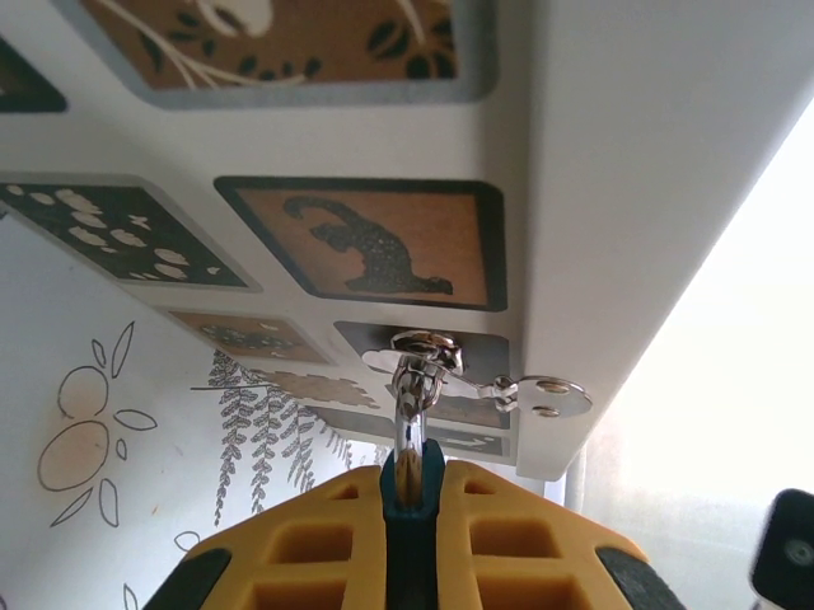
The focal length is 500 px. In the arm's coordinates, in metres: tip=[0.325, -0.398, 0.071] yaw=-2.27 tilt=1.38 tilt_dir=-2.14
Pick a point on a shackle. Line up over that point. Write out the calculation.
Shackle: pixel (407, 425)
Spot straight below the gripper: (174, 461)
Error right in the picture ≈ -0.007 m (measured in the arm's xy plane; from this camera angle, the point appears right of the landing spot)
Error up in the picture ≈ 0.019 m
Picture right, in the arm's axes = (cos(yaw), sin(yaw)) = (cos(-2.27), sin(-2.27)) = (-0.644, -0.765)
Picture up, in the arm's axes = (-sin(yaw), cos(yaw)) = (0.765, -0.644)
Move = error right * picture right + error up * picture up = -0.007 * (-0.644, -0.765) + 0.019 * (0.765, -0.644) = (0.019, -0.007) m
Target = tip + move = (0.325, -0.398) + (0.019, -0.007) = (0.344, -0.405) m
Length of the move = sqrt(0.019^2 + (-0.007)^2) = 0.02025 m
Lined up to begin with (within 0.02 m)? 0.02025 >= 0.02, so no
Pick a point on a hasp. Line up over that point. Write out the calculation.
Hasp: pixel (426, 346)
Spot straight below the gripper: (174, 461)
Error right in the picture ≈ -0.001 m
Error up in the picture ≈ 0.031 m
Picture right, in the arm's axes = (cos(yaw), sin(yaw)) = (cos(-2.27), sin(-2.27)) = (-0.644, -0.765)
Picture up, in the arm's axes = (-sin(yaw), cos(yaw)) = (0.765, -0.644)
Move = error right * picture right + error up * picture up = -0.001 * (-0.644, -0.765) + 0.031 * (0.765, -0.644) = (0.024, -0.019) m
Target = tip + move = (0.325, -0.398) + (0.024, -0.019) = (0.349, -0.417) m
Length of the move = sqrt(0.024^2 + (-0.019)^2) = 0.031 m
Lined up to begin with (within 0.02 m)? 0.031 >= 0.02, so no
